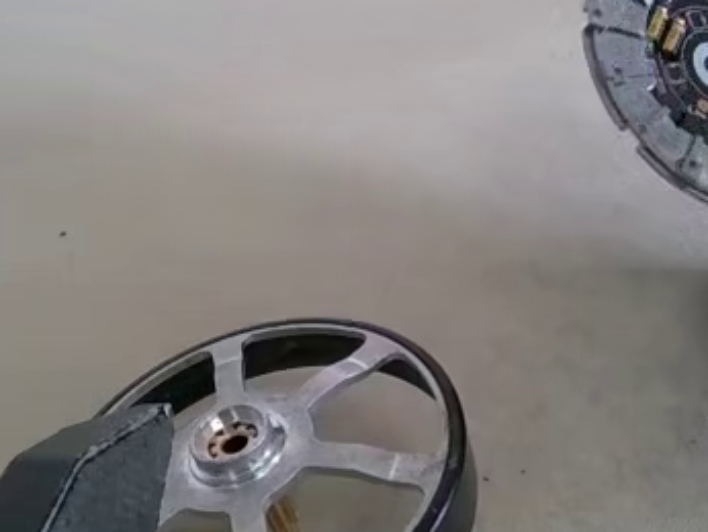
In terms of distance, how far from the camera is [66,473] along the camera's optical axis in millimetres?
71

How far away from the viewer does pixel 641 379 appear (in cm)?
19.2

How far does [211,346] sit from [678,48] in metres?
0.142

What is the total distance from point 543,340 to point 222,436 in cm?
9.5

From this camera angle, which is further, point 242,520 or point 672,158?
point 672,158

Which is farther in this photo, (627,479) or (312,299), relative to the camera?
(312,299)

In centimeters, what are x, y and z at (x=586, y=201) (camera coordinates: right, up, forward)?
(7.0, 1.9, 24.7)

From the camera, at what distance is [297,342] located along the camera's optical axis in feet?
0.539

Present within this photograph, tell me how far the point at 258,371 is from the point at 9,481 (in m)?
0.097

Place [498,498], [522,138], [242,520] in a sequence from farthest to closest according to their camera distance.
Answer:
[522,138] > [498,498] > [242,520]

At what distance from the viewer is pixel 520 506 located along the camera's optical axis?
6.29 inches

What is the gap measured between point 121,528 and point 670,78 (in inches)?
7.37

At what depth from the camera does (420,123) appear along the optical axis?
28.9 cm

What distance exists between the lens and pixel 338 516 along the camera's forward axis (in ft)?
0.503

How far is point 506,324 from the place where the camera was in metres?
0.205

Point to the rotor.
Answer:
(293, 506)

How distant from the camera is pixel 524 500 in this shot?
0.527ft

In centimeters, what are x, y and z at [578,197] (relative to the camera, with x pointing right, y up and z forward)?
(6.8, 2.0, 24.9)
